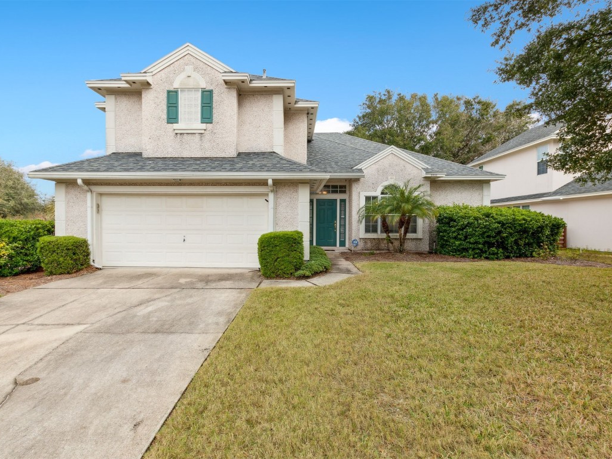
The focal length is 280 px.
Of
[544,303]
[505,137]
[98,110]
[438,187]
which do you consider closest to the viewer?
[544,303]

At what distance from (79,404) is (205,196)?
649cm

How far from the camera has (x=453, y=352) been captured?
331 cm

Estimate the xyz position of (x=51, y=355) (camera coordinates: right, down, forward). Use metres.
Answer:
(-3.05, 1.51, 3.13)

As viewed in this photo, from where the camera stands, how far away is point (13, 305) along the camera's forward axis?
4.82 meters

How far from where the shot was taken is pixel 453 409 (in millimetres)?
2355

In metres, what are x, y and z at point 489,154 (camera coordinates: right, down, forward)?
(13.41, -5.54, 21.14)

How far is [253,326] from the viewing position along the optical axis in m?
4.04

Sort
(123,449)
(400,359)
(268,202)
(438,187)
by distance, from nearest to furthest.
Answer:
(123,449), (400,359), (268,202), (438,187)

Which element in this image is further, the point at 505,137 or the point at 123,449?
the point at 505,137

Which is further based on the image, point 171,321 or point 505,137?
point 505,137

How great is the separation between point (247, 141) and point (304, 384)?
8407 mm

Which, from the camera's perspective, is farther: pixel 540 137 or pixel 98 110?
pixel 540 137

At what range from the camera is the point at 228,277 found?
23.6 ft

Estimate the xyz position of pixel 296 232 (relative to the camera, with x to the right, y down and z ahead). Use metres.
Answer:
(-0.27, 0.08, 7.39)

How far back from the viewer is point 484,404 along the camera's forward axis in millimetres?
2439

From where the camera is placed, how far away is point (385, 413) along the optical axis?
2279 millimetres

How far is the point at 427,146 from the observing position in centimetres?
2621

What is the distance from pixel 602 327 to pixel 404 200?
6691 mm

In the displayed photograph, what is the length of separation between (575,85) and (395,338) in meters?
6.08

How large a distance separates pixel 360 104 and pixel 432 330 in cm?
2831

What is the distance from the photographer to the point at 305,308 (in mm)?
4828

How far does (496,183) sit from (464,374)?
71.2ft
